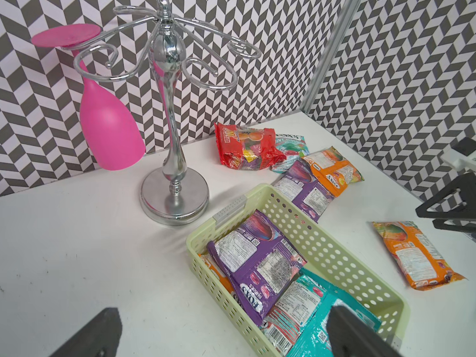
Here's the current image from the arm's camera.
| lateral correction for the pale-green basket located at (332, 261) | Right. |
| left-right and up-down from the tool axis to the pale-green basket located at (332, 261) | Right 8.1 inches / down 7.5 inches. |
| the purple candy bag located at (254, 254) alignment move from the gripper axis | Right 2.7 inches / down 7.0 inches. |
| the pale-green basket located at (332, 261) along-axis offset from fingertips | 8.9 inches. |
